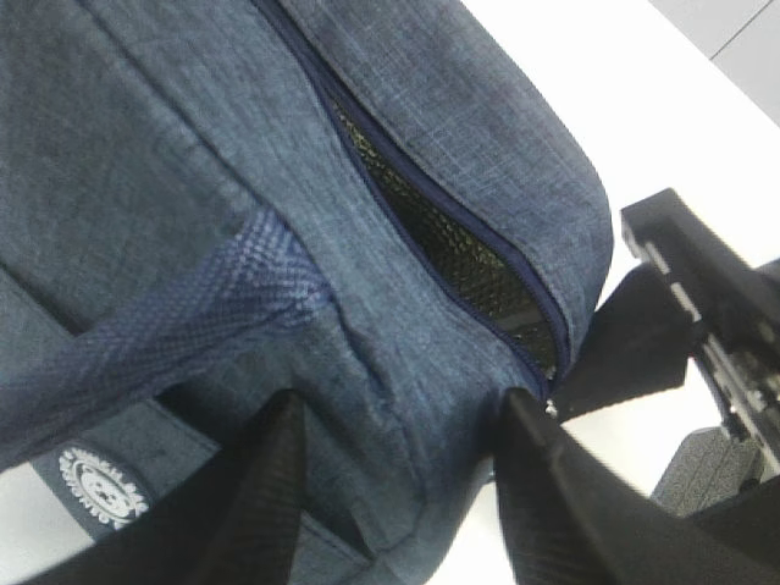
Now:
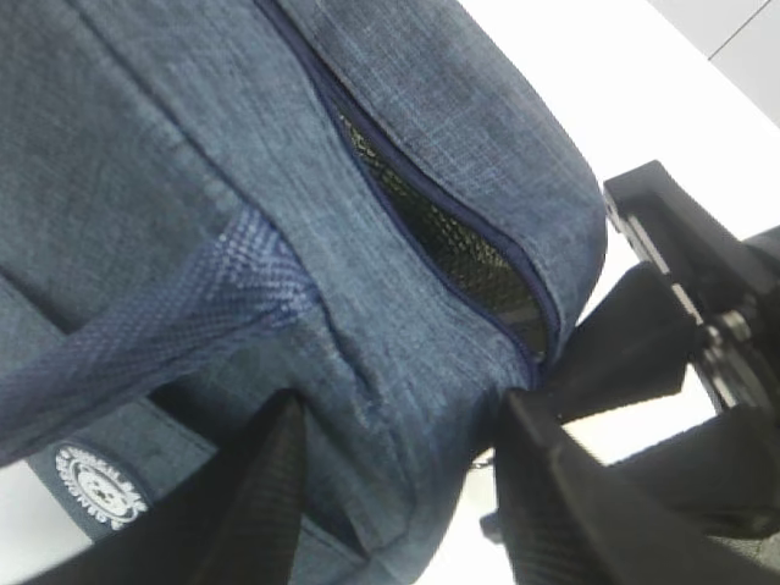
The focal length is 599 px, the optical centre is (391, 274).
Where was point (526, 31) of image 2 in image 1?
[529, 31]
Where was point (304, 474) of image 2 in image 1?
on the gripper
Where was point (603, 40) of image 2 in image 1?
[606, 41]
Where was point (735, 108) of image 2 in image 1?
[738, 108]
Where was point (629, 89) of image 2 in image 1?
[632, 90]
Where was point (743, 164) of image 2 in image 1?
[747, 164]
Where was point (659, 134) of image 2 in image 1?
[663, 135]
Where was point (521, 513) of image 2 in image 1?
on the gripper
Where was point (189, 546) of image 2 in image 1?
on the gripper
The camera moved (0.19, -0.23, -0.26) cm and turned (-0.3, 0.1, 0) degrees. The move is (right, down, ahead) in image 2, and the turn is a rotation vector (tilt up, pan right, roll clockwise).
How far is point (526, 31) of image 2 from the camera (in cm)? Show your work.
Match in image 1: (529, 31)
Lens distortion: small
Corrected for the turn = (529, 31) rotated by (0.3, -0.1, 0) degrees = (528, 27)
Shift in y = 27 - 31 = -4 px, too small to triangulate
Estimated depth ≈ 55.3 cm
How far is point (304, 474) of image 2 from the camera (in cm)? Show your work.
Match in image 1: it moves with the camera, so can't triangulate
Estimated depth ≈ 11.3 cm
